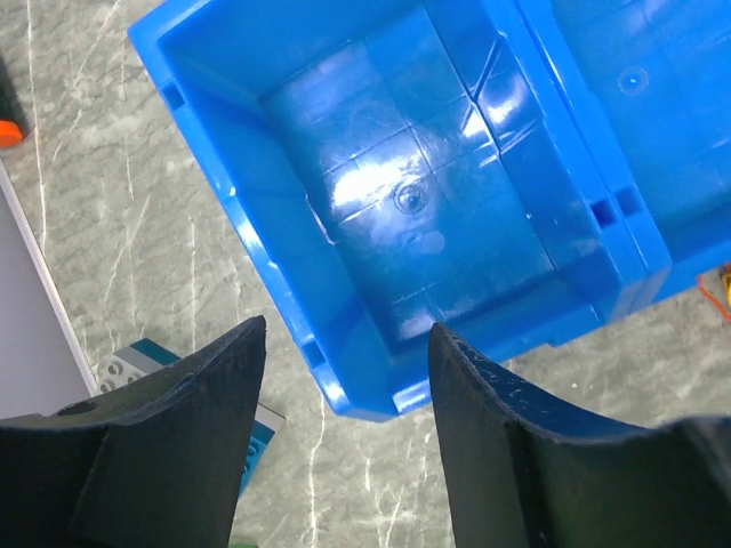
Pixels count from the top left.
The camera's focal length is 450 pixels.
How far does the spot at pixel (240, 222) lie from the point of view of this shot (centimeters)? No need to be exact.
21
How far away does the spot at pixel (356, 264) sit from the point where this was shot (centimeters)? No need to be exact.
31
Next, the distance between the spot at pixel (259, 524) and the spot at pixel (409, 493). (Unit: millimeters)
127
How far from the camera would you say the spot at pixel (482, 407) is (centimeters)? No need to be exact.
8
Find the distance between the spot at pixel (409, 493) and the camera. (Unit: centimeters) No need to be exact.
34
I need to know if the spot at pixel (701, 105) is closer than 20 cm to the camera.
Nope
